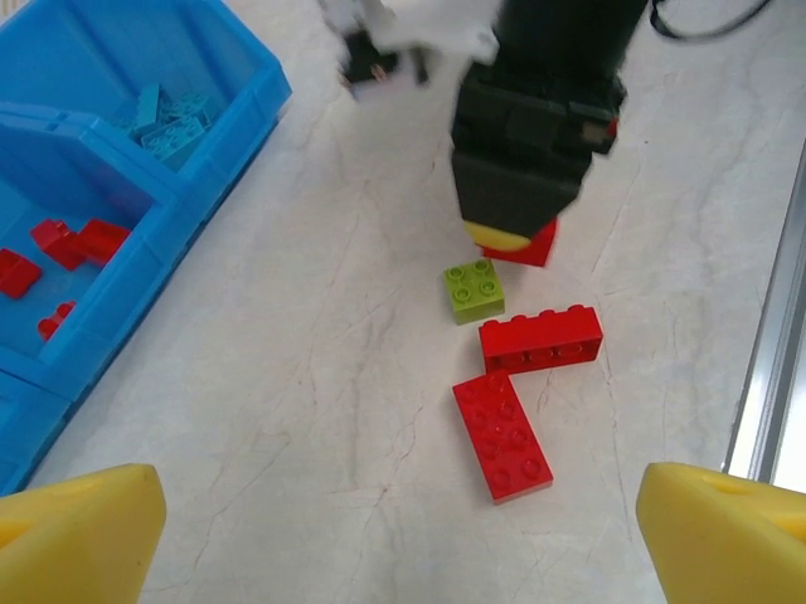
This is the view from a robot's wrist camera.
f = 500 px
Is the gripper going to be short of the lime green brick even after moving 10 cm in the direction it points? Yes or no?
=> yes
Which way to the lime green brick from the tool tip, left or right?
=> right
